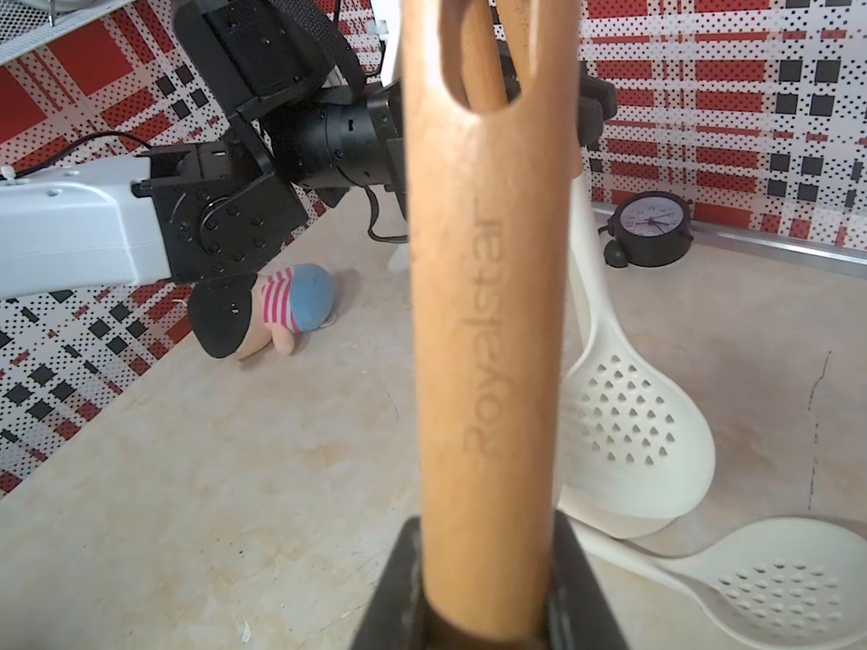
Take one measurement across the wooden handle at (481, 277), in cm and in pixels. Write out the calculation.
Physical size ≈ 1.8 cm
Edges: (411, 277), (563, 277)
Size in the image = 563 − 411 = 152 px
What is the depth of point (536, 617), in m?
0.07
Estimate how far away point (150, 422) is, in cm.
64.0
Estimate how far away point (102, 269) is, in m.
0.28
